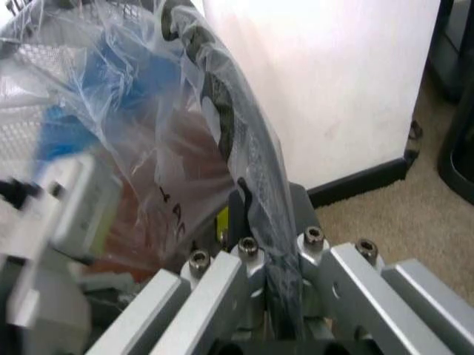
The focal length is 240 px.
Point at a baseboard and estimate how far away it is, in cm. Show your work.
Location: (379, 177)
Opposite edges: (357, 173), (364, 192)
Size in pixels = sqrt((364 - 357)^2 + (192 - 173)^2) = 20 px
True size: about 4.4 cm
Depth = focal length * true size / size in pixels = 240 * 4.4 / 20 = 52.8 cm
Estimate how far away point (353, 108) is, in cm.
44.2
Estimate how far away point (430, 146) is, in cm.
56.9
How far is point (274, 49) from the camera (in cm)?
37.4
